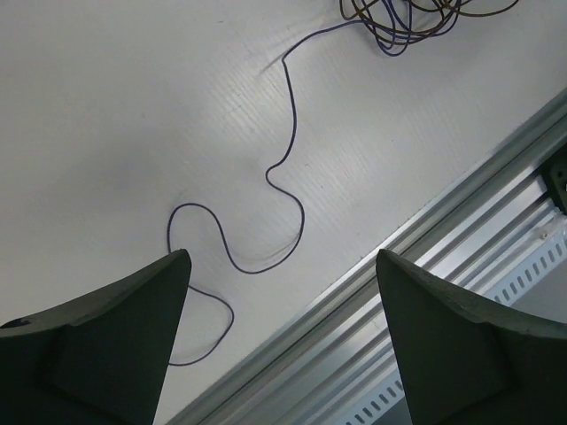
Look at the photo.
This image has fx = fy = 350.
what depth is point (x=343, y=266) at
Approx. 0.317 m

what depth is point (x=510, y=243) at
Approx. 0.351 m

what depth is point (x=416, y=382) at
Approx. 0.103 m

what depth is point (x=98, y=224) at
Approx. 0.262 m

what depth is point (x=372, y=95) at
Approx. 0.277 m

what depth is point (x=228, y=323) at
Approx. 0.308 m

